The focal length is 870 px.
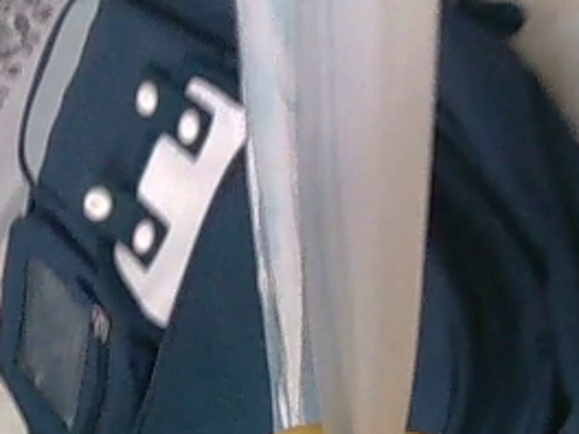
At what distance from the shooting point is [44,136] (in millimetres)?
494

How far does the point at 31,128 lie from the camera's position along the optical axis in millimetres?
503

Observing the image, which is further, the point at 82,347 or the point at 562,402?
the point at 82,347

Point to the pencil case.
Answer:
(332,60)

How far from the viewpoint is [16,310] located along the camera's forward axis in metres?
0.536

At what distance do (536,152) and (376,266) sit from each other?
23.3 centimetres

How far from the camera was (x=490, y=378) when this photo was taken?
0.912 ft

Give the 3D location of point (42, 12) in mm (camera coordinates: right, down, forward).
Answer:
(-171, -143, 602)

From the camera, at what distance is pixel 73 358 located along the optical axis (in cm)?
48.9

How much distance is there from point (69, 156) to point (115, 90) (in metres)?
0.051

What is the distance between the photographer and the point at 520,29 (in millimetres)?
343

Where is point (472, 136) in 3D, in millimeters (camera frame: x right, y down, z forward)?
(65, -28, 301)

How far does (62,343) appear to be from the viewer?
496 mm

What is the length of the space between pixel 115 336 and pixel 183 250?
67 mm

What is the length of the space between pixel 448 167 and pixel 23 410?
34.9 cm

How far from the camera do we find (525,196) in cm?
28.3
